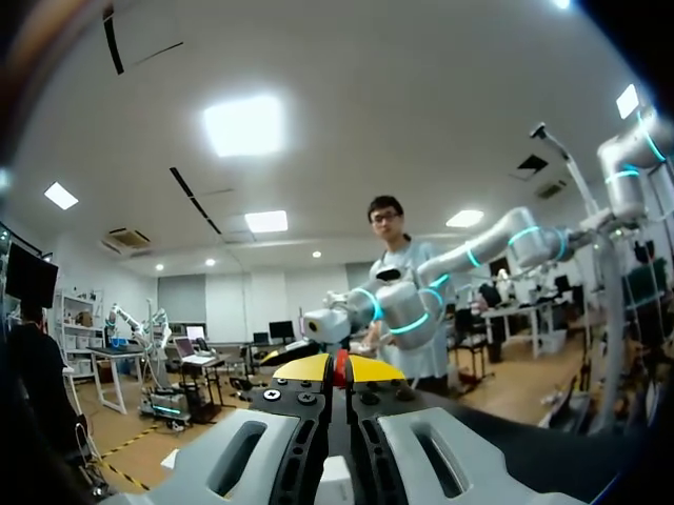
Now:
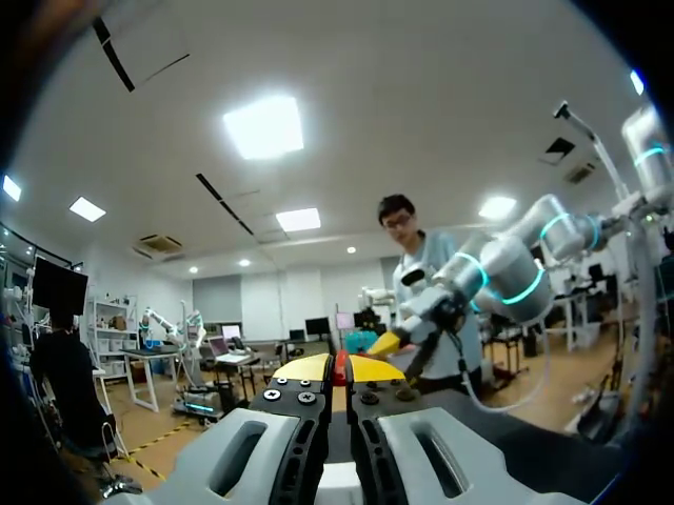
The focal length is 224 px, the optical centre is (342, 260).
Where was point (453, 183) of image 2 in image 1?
[422, 193]
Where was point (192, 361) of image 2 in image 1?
[157, 361]
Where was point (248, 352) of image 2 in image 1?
[213, 354]
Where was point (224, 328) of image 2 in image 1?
[189, 329]
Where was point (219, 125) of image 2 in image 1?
[199, 120]
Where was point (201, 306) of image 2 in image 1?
[166, 305]
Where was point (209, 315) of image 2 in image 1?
[173, 314]
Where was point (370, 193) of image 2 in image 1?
[341, 199]
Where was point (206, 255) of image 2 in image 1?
[173, 252]
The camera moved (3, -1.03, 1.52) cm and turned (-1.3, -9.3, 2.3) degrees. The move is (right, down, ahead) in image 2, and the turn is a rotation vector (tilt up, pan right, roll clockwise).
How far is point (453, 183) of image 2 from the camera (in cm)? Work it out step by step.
Match in image 1: (422, 193)
Lens distortion: too large to triangulate
Depth by eye ≈ 270.7 cm
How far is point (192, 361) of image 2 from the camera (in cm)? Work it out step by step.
Match in image 1: (157, 361)
Lens distortion: too large to triangulate
Depth by eye ≈ 204.8 cm
